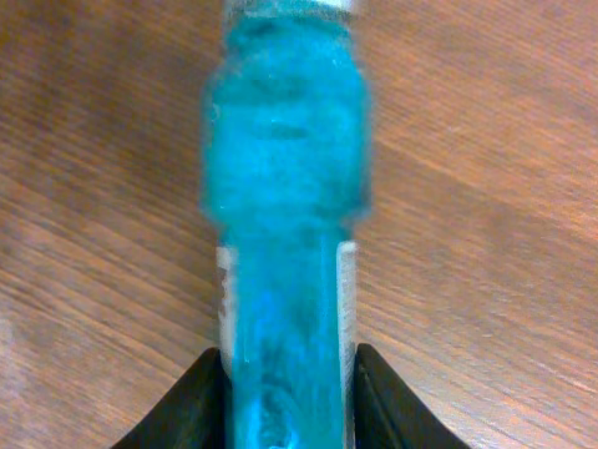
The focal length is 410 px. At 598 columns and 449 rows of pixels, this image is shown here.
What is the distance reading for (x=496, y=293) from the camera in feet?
0.462

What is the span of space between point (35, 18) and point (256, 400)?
0.149m

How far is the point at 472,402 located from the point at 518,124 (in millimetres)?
98

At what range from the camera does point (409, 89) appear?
0.141 meters

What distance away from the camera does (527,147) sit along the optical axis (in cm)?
14.1

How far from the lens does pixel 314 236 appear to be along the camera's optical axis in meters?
0.077

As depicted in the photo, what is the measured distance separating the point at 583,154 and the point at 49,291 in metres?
0.192

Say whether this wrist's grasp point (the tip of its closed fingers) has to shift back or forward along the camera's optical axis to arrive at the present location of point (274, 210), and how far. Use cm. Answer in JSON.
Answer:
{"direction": "back", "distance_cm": 1.7}

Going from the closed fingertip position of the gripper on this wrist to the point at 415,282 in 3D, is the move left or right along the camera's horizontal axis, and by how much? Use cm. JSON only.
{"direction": "right", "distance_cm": 4.3}

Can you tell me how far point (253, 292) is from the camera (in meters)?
0.076

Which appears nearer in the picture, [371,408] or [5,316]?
[371,408]

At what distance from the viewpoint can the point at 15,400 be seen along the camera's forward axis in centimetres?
13.9

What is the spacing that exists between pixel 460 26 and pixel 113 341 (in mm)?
163

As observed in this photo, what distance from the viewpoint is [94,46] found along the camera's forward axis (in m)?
0.139

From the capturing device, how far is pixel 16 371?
0.139 meters

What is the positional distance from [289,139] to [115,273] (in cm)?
9.2

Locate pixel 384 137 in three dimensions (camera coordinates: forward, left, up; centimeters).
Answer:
(14.1, -2.9, 3.0)

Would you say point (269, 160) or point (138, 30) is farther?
point (138, 30)

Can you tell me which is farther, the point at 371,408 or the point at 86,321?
the point at 86,321

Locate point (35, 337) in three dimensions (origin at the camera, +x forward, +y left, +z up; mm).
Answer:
(139, 92, -39)

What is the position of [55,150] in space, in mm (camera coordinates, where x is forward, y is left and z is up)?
(139, 85, 26)

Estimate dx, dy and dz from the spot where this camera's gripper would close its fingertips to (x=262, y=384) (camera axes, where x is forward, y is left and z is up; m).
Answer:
(-0.021, 0.004, 0.004)

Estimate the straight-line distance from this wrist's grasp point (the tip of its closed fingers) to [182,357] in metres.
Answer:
0.059

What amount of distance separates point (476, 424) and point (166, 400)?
118 millimetres

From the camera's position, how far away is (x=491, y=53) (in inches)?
5.56
